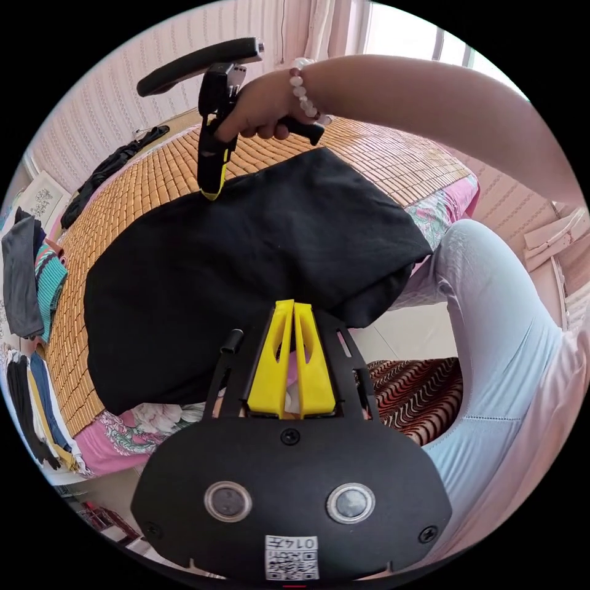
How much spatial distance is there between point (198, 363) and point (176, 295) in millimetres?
89

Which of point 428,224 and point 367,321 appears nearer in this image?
point 367,321

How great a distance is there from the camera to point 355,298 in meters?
0.212

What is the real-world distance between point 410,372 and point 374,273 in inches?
14.40

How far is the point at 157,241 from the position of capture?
201 millimetres

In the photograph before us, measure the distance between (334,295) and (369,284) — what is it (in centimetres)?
5.1

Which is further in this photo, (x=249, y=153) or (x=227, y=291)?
(x=249, y=153)

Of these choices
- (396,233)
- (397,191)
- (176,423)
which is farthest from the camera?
(397,191)

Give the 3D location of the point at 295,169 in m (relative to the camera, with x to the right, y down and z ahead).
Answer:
(-0.003, -0.258, 0.283)

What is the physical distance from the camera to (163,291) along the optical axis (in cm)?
18.6

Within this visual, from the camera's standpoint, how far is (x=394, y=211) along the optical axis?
0.823 ft

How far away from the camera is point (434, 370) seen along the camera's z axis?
315 millimetres

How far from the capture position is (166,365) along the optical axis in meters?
0.160

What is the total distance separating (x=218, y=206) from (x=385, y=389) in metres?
0.575

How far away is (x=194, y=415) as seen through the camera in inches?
7.13

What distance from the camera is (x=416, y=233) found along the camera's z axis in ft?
0.785

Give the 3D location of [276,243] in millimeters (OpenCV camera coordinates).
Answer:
(-27, -78, 228)

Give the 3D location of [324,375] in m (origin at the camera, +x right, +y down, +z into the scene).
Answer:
(0.012, 0.034, 0.073)

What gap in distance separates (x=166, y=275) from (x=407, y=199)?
0.490 meters

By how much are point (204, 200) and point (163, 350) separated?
0.770 ft

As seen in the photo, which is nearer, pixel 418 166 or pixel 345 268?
pixel 345 268

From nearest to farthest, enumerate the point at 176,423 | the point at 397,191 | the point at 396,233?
the point at 176,423
the point at 396,233
the point at 397,191

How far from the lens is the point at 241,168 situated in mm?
337
